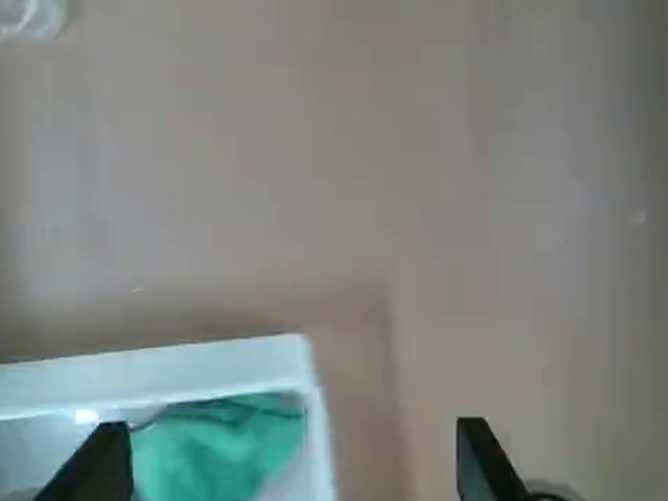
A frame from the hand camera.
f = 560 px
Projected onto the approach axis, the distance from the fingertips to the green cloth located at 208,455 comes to 23.1 cm.
